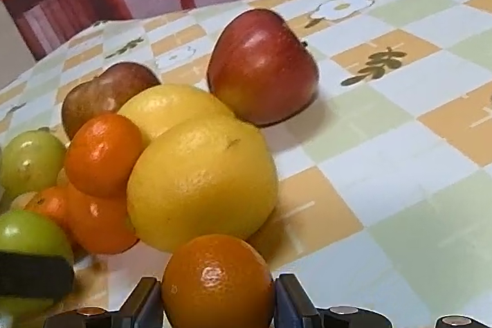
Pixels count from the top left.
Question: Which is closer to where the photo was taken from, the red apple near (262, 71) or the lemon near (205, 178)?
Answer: Comparing the red apple near (262, 71) with the lemon near (205, 178), the nearer to the camera is the lemon.

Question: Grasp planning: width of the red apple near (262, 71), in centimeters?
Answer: The width of the red apple near (262, 71) is 5.1 cm.

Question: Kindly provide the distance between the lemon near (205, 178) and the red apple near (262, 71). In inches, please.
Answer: The vector from the lemon near (205, 178) to the red apple near (262, 71) has a length of 3.4 in.

